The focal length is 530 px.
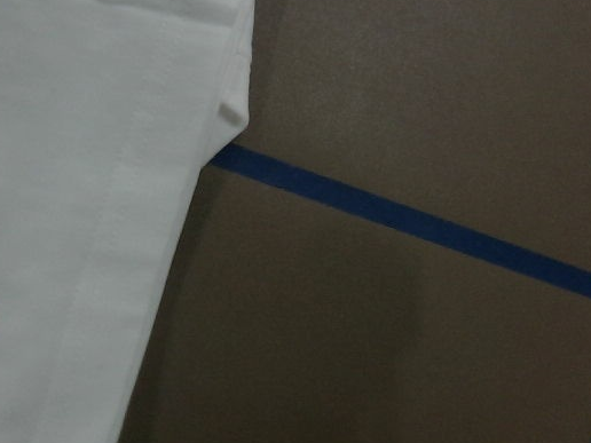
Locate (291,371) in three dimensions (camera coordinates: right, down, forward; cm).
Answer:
(-0.1, 5.2, 18.6)

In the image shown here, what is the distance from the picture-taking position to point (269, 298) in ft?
0.609

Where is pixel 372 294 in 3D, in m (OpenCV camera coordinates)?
(0.028, 0.027, 0.196)

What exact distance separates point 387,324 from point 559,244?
0.080 meters

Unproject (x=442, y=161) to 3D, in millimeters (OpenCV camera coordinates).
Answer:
(57, -23, 206)

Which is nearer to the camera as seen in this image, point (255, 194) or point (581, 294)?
point (255, 194)

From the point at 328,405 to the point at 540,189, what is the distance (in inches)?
4.71

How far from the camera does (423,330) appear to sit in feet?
0.655

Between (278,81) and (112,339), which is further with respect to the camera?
(278,81)

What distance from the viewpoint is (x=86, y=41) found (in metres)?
0.172

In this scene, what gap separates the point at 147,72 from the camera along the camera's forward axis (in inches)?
6.92

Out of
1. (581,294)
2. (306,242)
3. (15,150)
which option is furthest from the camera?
(581,294)

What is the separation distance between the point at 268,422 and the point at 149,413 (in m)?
0.040

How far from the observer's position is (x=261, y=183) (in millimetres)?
187

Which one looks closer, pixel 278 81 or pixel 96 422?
pixel 96 422

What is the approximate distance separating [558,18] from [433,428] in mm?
173

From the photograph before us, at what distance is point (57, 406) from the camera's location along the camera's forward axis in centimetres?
16.5

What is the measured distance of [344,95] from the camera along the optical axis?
0.196 m

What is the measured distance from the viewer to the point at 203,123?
7.06 inches

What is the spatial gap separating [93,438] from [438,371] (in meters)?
0.122

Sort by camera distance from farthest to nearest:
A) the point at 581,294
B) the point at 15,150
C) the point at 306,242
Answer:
the point at 581,294
the point at 306,242
the point at 15,150

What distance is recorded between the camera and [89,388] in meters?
0.167
